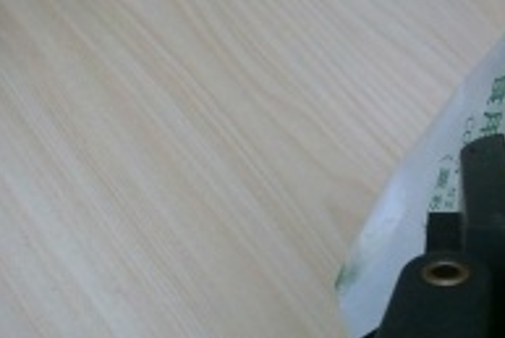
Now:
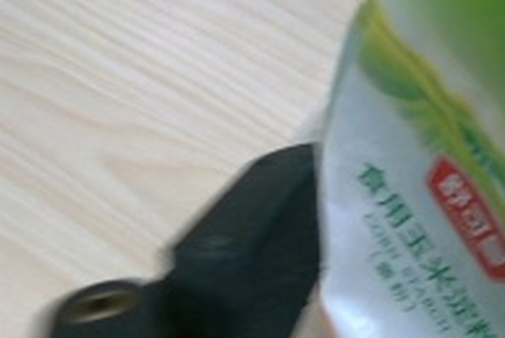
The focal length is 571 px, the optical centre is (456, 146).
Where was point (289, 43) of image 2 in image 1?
hidden
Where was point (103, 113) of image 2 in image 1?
[335, 163]
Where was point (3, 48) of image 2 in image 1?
[276, 87]
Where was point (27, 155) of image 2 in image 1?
[273, 183]
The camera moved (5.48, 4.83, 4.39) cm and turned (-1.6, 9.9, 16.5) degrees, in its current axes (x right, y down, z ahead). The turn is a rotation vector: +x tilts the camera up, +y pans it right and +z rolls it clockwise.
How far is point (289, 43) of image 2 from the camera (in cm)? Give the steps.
Match in image 1: hidden, so can't triangulate
Estimated depth ≈ 32.7 cm
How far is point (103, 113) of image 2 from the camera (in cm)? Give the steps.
Match in image 1: (335, 163)
Lens distortion: small
With the camera's turn undone = (335, 163) rotated by (1.6, -9.9, -16.5) degrees = (237, 198)
Parallax in x = 237 - 103 = 134 px
Pixels from centre = 237 - 456 = -219 px
Depth = (focal length · move right - pixels from centre · move ahead) / parallax = (571 · 5.48 - (-219) · 4.39) / 134 = (3129.08 - (-961.41)) / 134 = 4090.49 / 134 = 30.5 cm
